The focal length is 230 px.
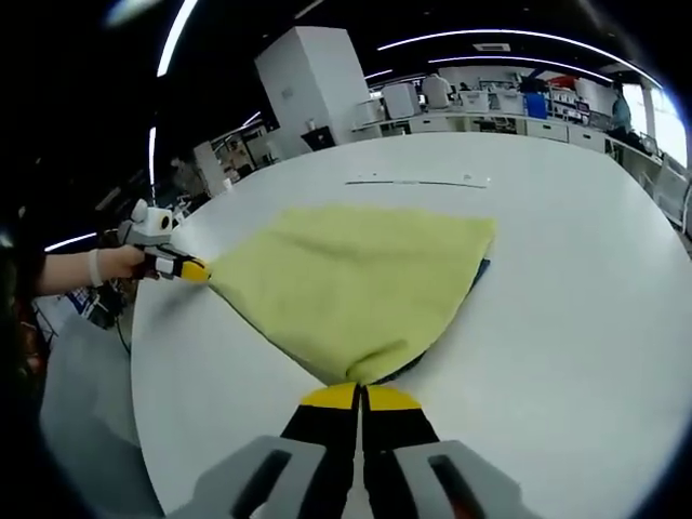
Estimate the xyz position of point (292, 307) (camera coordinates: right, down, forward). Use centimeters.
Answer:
(-5.8, 2.7, 19.8)

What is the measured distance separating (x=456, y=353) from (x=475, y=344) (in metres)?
0.014

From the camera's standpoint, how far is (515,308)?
13.7 cm

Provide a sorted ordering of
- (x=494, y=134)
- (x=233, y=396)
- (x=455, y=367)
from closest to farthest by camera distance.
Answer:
(x=455, y=367) → (x=233, y=396) → (x=494, y=134)

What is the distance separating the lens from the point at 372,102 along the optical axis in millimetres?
1991

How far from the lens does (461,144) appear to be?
1.763ft

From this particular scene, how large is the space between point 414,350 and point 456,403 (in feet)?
0.138

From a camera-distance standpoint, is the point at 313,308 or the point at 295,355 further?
the point at 313,308

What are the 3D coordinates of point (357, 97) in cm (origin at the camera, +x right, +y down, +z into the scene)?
(0.7, -247.0, 243.9)

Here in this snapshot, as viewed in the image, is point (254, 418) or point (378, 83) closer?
point (254, 418)

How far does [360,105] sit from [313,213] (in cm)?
249.6

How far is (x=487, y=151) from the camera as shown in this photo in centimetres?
43.3

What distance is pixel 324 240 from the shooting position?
0.880 ft

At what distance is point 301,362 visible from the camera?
0.159m

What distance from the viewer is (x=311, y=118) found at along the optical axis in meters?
2.375

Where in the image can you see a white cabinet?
(315, 81)

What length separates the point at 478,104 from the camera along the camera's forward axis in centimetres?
139.5

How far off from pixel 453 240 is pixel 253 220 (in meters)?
0.443
